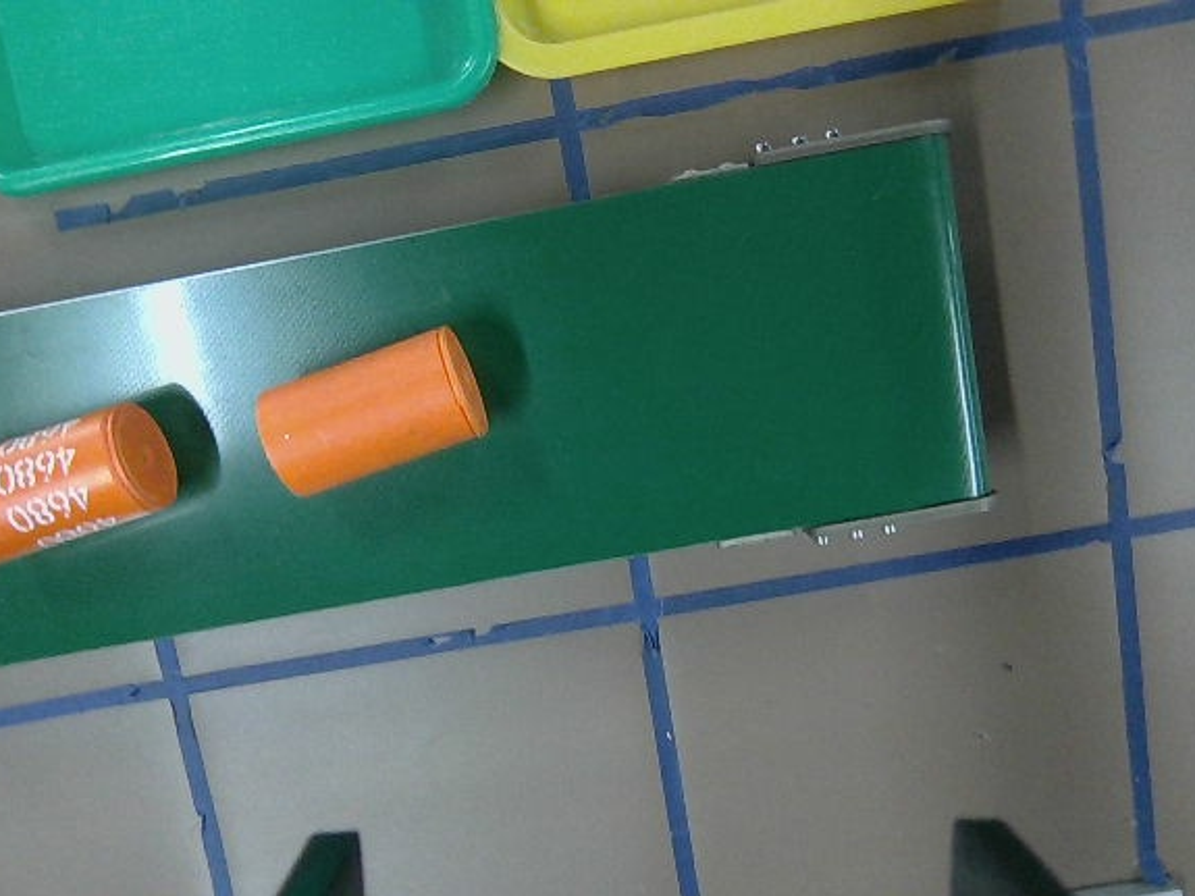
(1) Which one is closer up, the orange cylinder at (x=397, y=404) or the teal-green tray at (x=65, y=92)?
Solution: the orange cylinder
(2) will need to grip the orange cylinder at (x=397, y=404), how wide is it
Solution: around 4.4 centimetres
(3) real length of the orange cylinder at (x=397, y=404)?
Solution: around 8.7 centimetres
